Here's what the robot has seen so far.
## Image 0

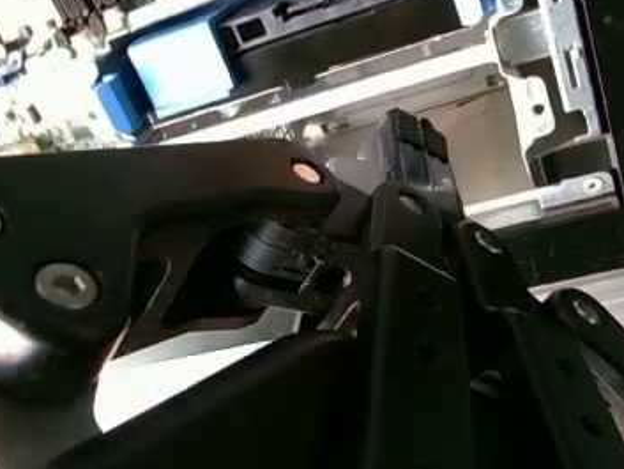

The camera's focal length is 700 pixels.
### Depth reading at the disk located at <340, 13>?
approximately 18.8 centimetres

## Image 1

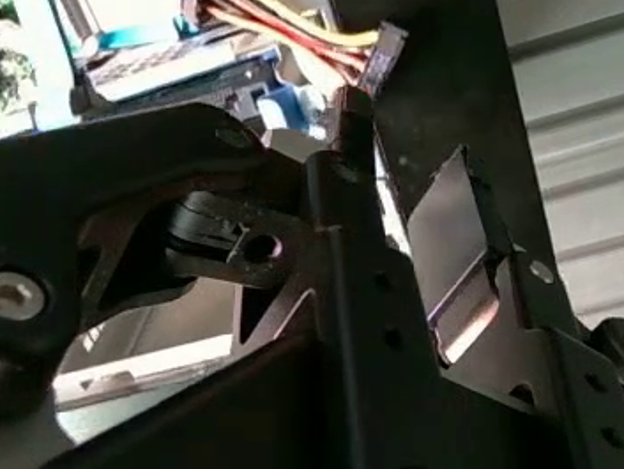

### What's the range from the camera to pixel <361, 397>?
approximately 7.3 centimetres

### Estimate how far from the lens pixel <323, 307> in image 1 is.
approximately 8.8 centimetres

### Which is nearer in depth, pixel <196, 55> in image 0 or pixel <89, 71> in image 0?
pixel <196, 55> in image 0

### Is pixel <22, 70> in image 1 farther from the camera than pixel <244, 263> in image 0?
yes

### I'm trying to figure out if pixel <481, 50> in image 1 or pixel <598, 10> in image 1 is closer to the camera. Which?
pixel <481, 50> in image 1

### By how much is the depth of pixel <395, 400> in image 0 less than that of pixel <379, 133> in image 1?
9.4 centimetres

